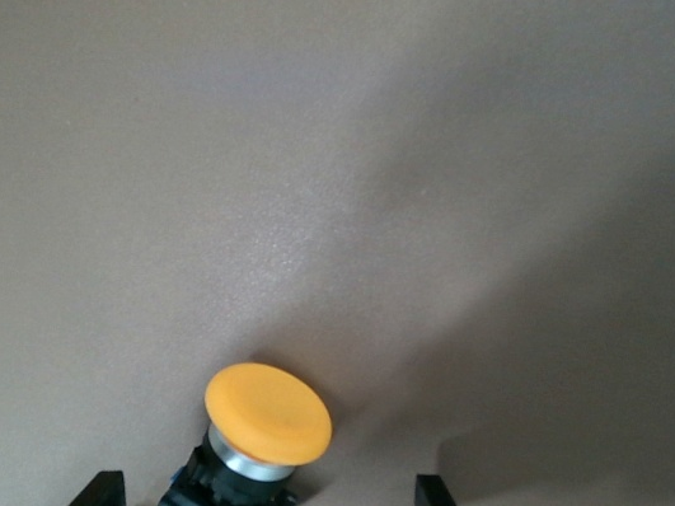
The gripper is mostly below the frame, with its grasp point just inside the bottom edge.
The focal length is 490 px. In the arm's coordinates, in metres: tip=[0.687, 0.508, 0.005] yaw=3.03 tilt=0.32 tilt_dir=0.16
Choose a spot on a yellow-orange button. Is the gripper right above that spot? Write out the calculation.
Yellow-orange button: pixel (259, 441)
Where the gripper would land: (274, 483)
Gap right in the picture ≈ 0.007 m, after correcting for the viewing angle (in raw pixels, the point is left of the landing spot)
Gap up in the picture ≈ 0.028 m
Picture right, in the arm's axes = (cos(yaw), sin(yaw)) = (cos(3.03), sin(3.03)) = (-0.994, 0.111)
Picture up, in the arm's axes = (-sin(yaw), cos(yaw)) = (-0.111, -0.994)
Move = gap right × picture right + gap up × picture up = 0.007 × (-0.994, 0.111) + 0.028 × (-0.111, -0.994) = (-0.010, -0.027) m
New position = tip + move = (0.687, 0.508) + (-0.010, -0.027) = (0.677, 0.481) m
Distance to move = √((-0.010)² + (-0.027)²) = 0.029 m
Lined up (within 0.02 m)? 0.029 ≥ 0.02, so no
